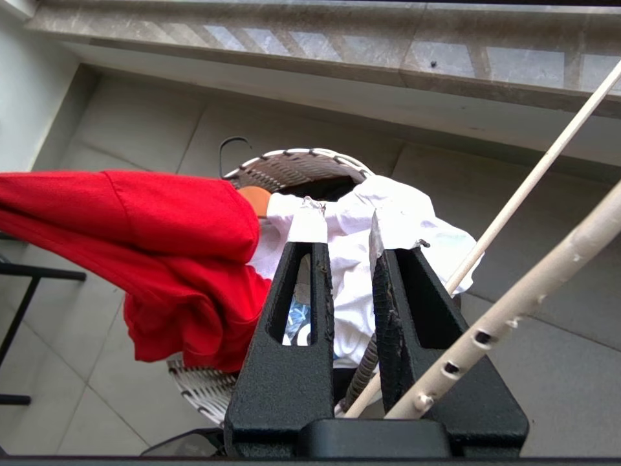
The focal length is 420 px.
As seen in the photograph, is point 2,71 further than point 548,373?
Yes

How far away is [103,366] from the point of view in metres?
1.127

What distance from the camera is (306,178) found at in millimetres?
579

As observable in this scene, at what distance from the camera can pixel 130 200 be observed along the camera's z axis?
0.384 meters

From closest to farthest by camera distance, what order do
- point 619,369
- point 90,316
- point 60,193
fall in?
point 60,193
point 619,369
point 90,316

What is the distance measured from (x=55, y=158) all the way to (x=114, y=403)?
34.74 inches

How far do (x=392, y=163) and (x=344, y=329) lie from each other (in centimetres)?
50.4

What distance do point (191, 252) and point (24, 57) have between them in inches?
50.74

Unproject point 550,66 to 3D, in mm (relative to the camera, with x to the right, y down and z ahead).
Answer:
(258, -179, 446)

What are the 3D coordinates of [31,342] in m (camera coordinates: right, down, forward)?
(-0.885, 0.346, 1.328)

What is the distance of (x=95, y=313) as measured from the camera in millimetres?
1198

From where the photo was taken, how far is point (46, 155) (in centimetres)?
143.5

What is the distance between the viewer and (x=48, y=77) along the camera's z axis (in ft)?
4.490

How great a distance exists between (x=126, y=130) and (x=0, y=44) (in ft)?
1.395

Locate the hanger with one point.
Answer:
[569,259]

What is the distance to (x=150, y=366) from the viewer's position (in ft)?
3.416

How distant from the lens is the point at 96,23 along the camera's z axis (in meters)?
1.017

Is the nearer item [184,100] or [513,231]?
[513,231]
